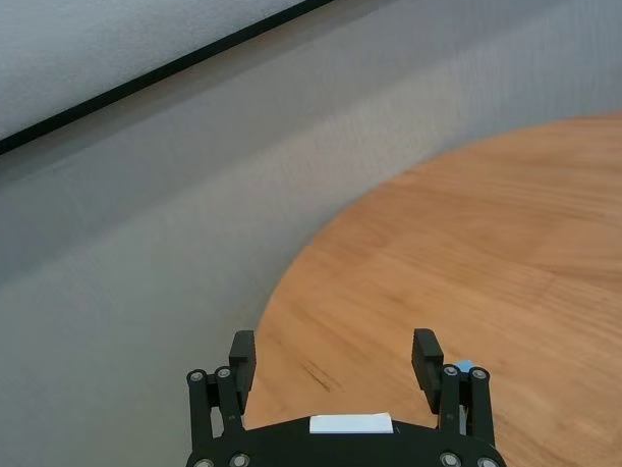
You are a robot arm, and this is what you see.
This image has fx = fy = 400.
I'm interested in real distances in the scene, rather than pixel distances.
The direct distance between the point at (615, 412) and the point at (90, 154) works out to 490 mm.
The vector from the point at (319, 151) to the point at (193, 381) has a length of 410 mm.
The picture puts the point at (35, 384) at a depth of 493 mm.
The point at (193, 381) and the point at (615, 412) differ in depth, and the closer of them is the point at (193, 381).
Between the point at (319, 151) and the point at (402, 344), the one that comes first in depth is the point at (402, 344).
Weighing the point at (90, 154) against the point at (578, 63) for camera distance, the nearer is the point at (90, 154).
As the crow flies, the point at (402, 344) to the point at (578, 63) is 569 mm.
